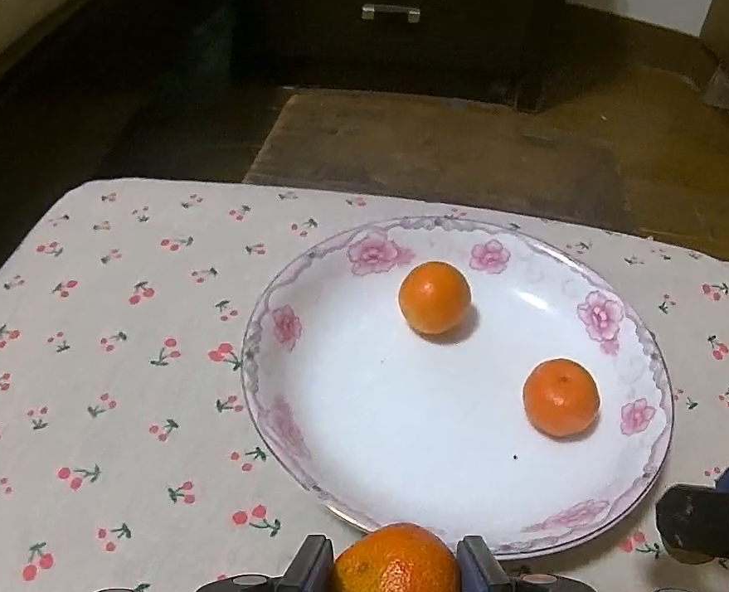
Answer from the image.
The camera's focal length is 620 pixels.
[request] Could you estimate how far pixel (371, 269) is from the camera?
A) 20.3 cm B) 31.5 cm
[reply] B) 31.5 cm
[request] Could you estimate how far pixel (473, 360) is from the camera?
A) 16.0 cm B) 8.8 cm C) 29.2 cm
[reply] C) 29.2 cm
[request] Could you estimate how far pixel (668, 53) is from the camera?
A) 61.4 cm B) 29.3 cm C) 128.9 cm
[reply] C) 128.9 cm
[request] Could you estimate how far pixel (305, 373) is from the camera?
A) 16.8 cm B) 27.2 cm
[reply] B) 27.2 cm
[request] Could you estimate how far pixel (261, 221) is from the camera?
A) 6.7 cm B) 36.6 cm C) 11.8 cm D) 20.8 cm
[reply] B) 36.6 cm
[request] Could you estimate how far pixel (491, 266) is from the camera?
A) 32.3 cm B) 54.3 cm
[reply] A) 32.3 cm
